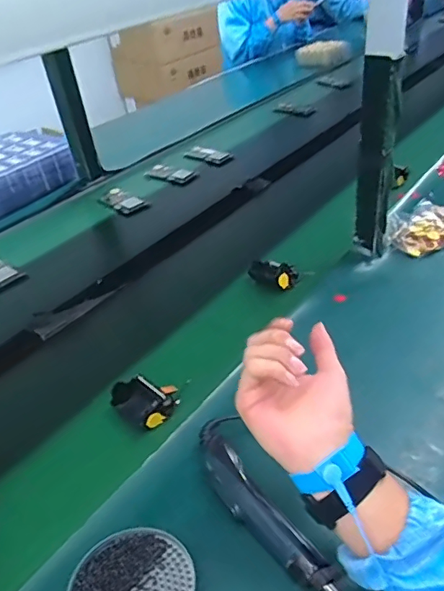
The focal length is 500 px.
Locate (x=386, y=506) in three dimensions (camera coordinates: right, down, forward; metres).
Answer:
(0.129, 0.165, 0.368)

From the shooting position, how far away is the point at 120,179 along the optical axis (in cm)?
125.8

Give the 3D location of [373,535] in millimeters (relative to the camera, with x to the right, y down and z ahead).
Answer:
(116, 185, 360)

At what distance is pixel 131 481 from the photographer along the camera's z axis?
0.548 m

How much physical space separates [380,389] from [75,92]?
87.7cm

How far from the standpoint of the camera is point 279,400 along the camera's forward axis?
16.44 inches

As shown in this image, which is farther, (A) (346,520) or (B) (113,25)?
(B) (113,25)

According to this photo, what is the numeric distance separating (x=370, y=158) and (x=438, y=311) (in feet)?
0.835

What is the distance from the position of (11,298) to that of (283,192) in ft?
1.660

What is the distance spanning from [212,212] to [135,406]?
547mm

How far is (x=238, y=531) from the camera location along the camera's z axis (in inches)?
18.84

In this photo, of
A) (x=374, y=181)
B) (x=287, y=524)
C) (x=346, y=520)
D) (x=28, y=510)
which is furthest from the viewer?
(x=374, y=181)

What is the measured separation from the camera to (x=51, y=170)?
122.0 centimetres

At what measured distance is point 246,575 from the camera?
0.446m

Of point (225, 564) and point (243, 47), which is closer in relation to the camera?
point (225, 564)

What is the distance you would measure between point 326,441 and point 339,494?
0.140 ft

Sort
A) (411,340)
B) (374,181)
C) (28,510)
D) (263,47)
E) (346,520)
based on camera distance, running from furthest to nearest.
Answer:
(263,47) → (374,181) → (411,340) → (28,510) → (346,520)

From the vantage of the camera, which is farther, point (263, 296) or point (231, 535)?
point (263, 296)

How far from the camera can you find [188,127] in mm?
2506

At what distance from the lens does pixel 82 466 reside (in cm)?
57.0

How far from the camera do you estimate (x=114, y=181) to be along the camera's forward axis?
1265 millimetres

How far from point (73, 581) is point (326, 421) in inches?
11.10

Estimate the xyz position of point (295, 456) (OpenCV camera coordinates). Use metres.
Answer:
(0.059, 0.128, 0.387)
